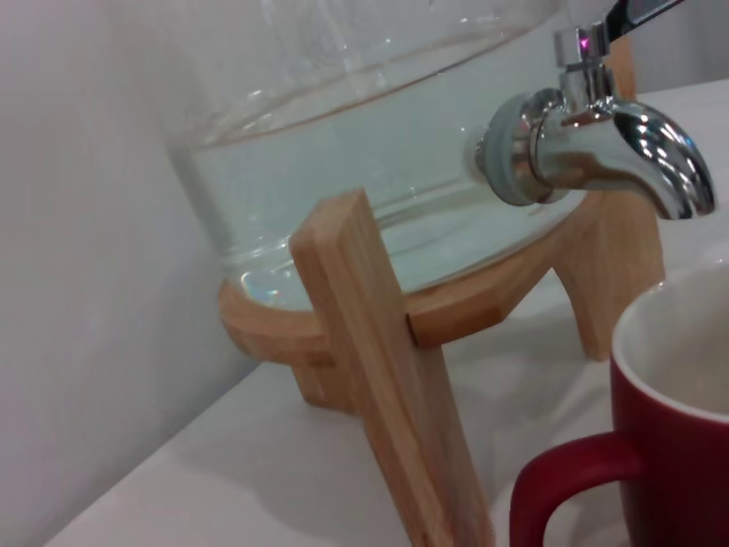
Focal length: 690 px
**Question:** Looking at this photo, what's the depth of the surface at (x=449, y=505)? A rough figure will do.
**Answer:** The camera is 0.21 m from the surface at (x=449, y=505).

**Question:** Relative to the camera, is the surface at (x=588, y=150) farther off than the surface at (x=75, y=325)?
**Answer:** no

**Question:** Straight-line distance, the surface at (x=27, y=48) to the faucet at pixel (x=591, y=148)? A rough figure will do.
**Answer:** I'd say 0.27 m.

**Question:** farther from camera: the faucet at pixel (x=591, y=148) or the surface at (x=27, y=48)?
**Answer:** My answer is the surface at (x=27, y=48).

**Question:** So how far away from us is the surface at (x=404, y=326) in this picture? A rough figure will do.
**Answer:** It's roughly 0.21 m from the lens.

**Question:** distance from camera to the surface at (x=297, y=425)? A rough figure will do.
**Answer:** 0.37 m.

